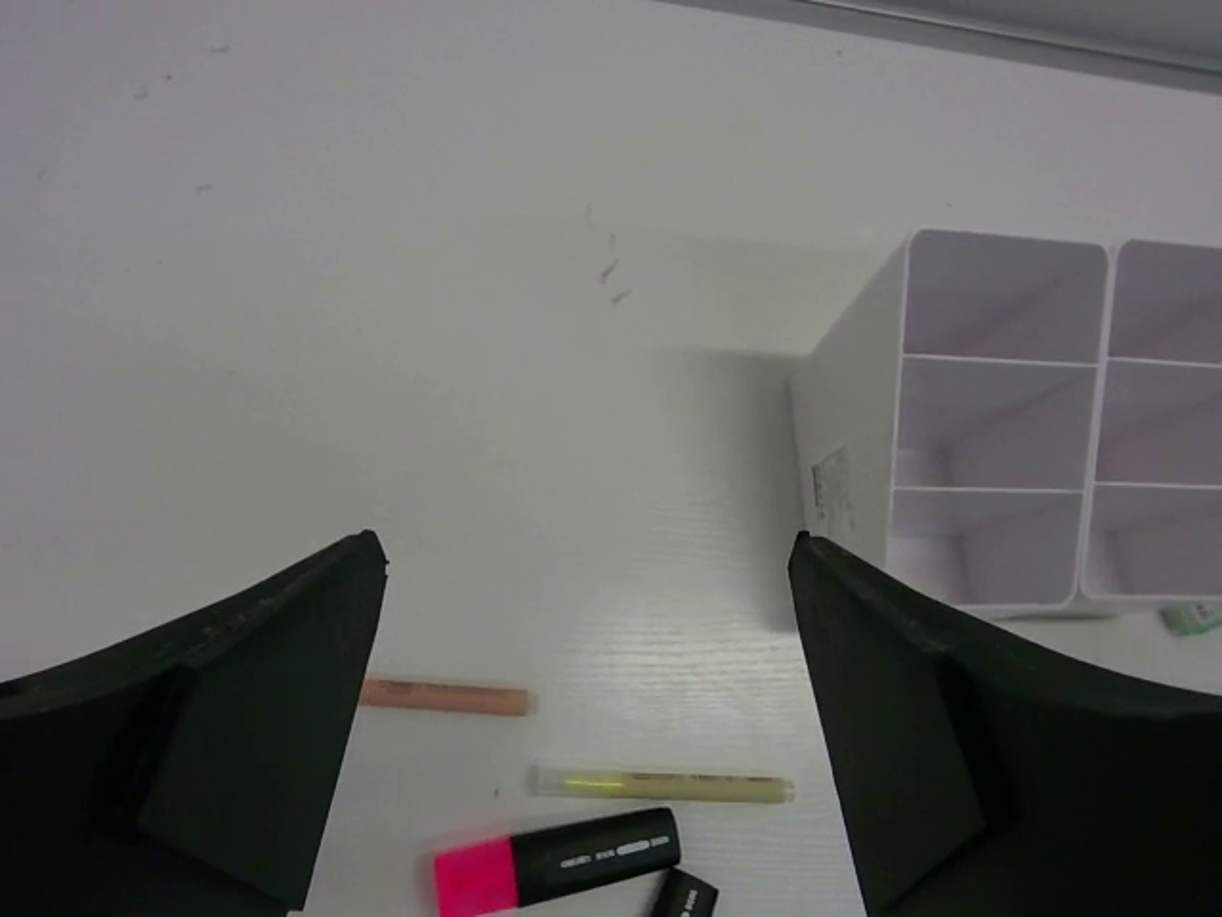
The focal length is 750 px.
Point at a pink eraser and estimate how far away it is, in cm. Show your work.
Pixel: (478, 879)
Edges: (435, 885), (514, 873)
Size in the image = sqrt((514 - 435)**2 + (885 - 873)**2) = 80 px
Actual size ~ 3.2 cm
Depth = focal length * actual size / size in the image = 750 * 3.2 / 80 = 30.0 cm
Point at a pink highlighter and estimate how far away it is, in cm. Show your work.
Pixel: (520, 870)
Edges: (438, 887), (677, 837)
Size in the image = sqrt((677 - 438)**2 + (887 - 837)**2) = 244 px
Actual size ~ 10.3 cm
Depth = focal length * actual size / size in the image = 750 * 10.3 / 244 = 31.7 cm
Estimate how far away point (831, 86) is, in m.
0.500
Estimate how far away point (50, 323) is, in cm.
36.2
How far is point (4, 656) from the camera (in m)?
0.314
